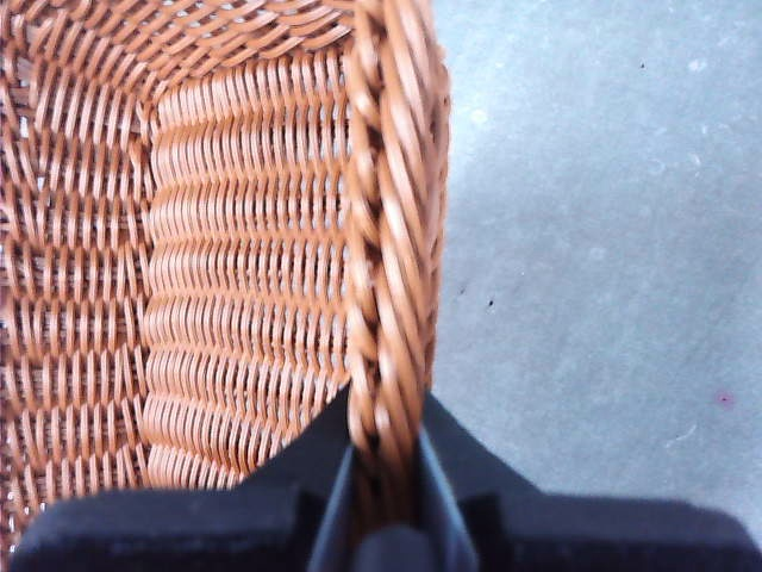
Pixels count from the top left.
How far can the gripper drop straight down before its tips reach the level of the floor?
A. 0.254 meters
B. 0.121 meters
A
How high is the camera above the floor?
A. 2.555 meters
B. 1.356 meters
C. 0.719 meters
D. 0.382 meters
D
